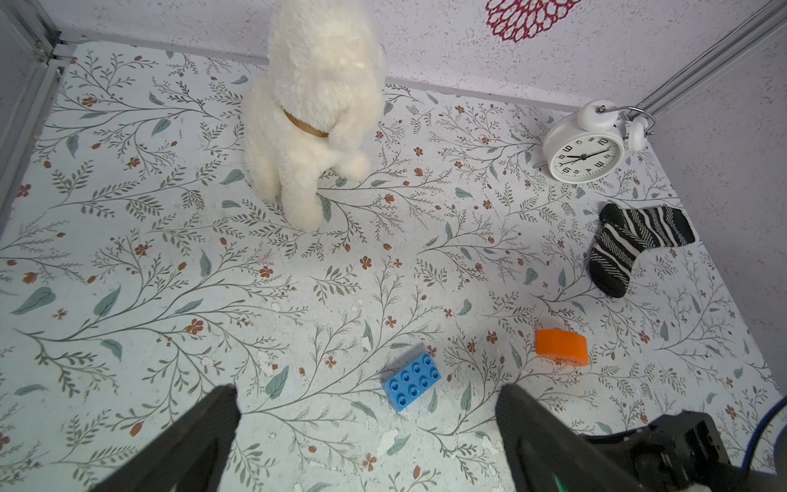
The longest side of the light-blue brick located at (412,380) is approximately 6.5 cm.
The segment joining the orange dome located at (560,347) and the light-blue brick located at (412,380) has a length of 21.3 cm.
